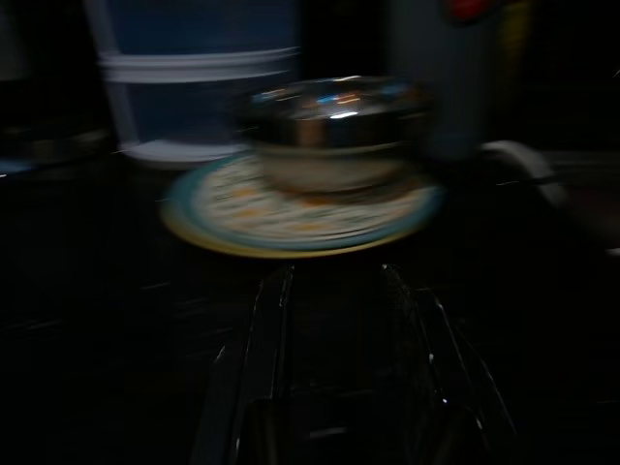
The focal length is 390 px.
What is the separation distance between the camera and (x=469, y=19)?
358mm

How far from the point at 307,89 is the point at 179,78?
136mm

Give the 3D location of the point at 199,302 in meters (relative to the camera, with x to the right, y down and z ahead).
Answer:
(-0.068, 0.043, 0.239)

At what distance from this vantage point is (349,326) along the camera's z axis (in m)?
0.20

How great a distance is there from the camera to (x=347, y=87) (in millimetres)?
365

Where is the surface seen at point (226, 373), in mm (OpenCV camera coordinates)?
(-15, 25, 69)

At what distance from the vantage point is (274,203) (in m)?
0.32

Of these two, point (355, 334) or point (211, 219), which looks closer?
point (355, 334)

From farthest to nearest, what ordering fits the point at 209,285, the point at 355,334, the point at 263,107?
the point at 263,107 > the point at 209,285 > the point at 355,334

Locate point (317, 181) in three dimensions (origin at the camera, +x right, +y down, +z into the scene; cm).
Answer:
(0.6, -4.0, 29.5)

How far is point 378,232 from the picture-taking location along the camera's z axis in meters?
0.26

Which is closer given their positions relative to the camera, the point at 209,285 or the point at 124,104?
the point at 209,285

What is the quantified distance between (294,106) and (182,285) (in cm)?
18.0

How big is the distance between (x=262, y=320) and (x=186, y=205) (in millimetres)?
247

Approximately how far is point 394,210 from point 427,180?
2.68 inches

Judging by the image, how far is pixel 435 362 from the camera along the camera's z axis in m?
0.07

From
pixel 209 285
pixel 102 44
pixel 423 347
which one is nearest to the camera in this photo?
pixel 423 347

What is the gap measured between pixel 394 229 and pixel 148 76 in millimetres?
317

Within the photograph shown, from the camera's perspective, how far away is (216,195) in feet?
1.09

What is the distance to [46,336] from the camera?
0.22 metres

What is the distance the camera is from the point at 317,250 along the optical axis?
0.789 feet

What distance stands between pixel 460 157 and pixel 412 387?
15.63 inches

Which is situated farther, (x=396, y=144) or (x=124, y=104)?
(x=124, y=104)
